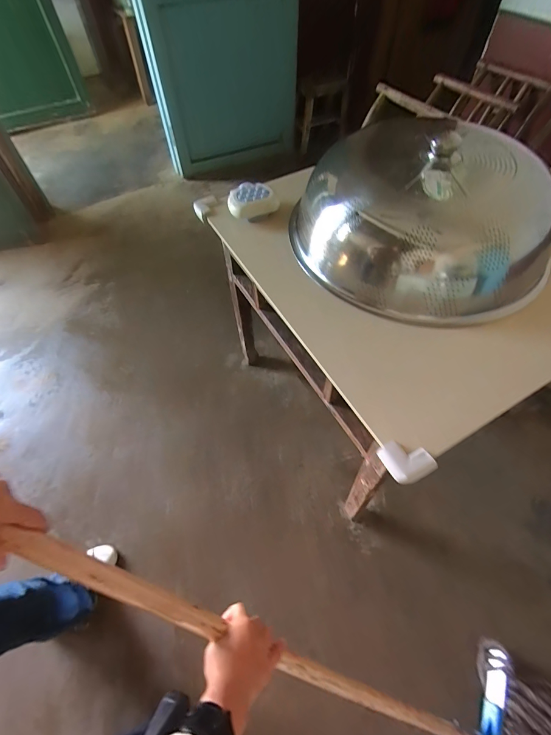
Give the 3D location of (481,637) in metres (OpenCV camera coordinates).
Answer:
(0.561, 0.733, 0.929)

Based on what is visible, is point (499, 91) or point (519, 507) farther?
point (499, 91)

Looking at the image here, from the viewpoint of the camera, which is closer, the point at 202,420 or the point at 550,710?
the point at 550,710

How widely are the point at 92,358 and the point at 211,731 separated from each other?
1433 millimetres

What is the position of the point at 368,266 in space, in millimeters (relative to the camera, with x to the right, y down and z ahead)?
(203, -221, 745)

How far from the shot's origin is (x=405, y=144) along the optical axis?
1019mm

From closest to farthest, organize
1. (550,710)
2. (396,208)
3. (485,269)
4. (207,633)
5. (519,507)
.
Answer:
(207,633)
(485,269)
(396,208)
(550,710)
(519,507)

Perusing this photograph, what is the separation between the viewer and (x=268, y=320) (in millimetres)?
933

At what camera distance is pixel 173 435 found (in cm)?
131.0

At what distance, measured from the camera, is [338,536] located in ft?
3.54

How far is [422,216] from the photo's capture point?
75.2 cm

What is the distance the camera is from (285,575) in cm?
104.2

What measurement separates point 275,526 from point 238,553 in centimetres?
13.9

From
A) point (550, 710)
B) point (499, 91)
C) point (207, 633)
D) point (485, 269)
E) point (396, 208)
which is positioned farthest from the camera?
point (499, 91)

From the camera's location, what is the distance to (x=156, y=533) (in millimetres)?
1080

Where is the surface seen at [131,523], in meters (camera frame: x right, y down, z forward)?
(-0.468, 0.506, 1.109)

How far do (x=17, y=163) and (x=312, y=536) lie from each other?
7.798 feet

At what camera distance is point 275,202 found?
0.83 metres

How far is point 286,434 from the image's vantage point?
1265 millimetres

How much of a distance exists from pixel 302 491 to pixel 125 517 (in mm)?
589

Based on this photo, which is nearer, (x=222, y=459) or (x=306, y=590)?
(x=306, y=590)

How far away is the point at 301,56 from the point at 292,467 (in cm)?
183.1

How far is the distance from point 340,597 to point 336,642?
0.11m
